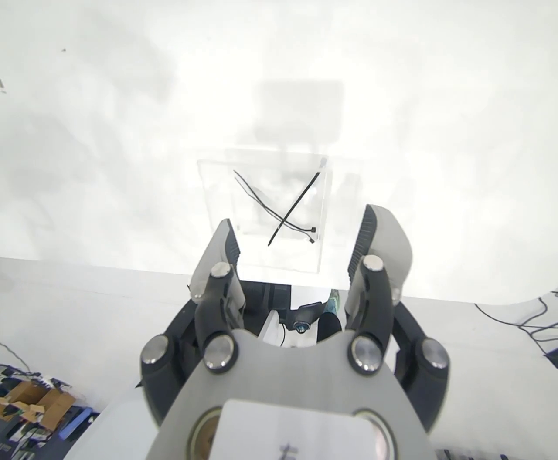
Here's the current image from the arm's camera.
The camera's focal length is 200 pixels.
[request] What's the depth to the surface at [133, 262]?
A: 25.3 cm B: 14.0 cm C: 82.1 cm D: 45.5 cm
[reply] A: 25.3 cm
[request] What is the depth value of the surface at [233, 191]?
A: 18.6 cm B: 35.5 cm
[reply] A: 18.6 cm
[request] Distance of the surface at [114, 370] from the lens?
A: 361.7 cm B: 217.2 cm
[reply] B: 217.2 cm
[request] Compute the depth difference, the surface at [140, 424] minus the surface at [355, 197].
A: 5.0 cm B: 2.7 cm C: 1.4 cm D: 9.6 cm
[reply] D: 9.6 cm
